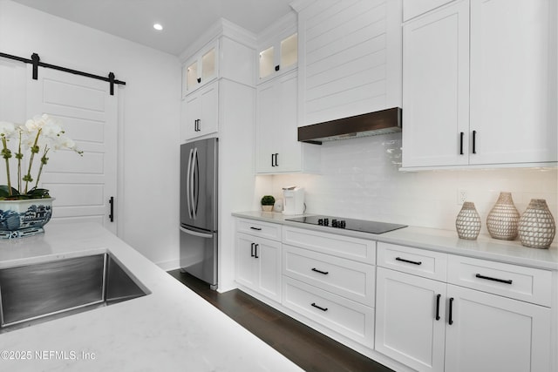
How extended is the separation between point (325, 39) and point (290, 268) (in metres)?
2.10

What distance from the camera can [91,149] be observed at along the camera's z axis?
3082 millimetres

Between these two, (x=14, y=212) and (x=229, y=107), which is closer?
(x=14, y=212)

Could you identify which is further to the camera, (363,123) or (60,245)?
(363,123)

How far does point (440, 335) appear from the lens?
1563 millimetres

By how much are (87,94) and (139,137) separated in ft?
2.24

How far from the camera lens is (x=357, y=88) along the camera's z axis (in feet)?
7.31

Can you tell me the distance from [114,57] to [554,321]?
14.5 feet

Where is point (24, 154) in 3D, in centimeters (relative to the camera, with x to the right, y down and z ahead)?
(-247, -31, 264)

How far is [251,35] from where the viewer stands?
319cm

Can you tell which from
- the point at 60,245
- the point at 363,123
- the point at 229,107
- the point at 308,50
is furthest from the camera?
the point at 229,107

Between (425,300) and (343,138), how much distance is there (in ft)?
5.17

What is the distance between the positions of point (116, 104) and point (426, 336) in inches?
148

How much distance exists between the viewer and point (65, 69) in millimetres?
2918

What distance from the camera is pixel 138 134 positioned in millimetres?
3445

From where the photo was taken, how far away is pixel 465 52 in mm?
1671

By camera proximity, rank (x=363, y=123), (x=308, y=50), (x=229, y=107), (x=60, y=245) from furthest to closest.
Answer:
(x=229, y=107) → (x=308, y=50) → (x=363, y=123) → (x=60, y=245)

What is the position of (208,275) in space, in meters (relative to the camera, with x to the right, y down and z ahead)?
(-0.81, 1.03, 3.11)

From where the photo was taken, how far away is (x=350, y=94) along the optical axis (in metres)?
2.28

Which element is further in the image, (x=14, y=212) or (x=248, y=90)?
(x=248, y=90)

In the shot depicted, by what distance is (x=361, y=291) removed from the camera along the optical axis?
1.95 meters

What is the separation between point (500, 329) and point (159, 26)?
3.92 metres

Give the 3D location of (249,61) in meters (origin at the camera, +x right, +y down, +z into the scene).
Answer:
(-0.35, -1.50, 3.25)
